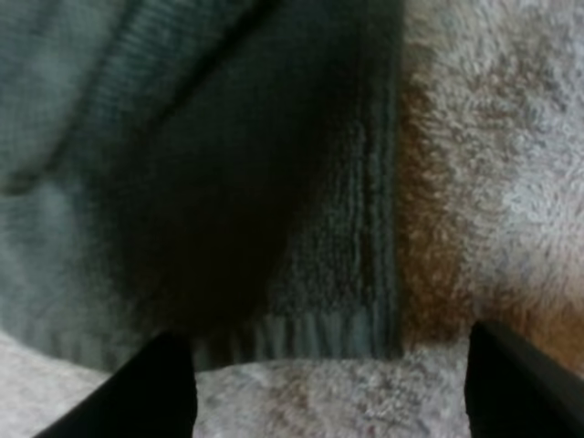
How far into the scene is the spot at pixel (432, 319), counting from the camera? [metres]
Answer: 0.128 m
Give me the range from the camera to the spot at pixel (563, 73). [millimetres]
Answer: 110 mm
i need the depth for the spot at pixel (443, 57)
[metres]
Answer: 0.115 m
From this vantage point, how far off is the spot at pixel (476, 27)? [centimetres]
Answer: 11.3 cm
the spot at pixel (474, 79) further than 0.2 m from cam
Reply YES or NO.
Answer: NO
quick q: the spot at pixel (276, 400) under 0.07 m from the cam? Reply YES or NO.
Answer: NO
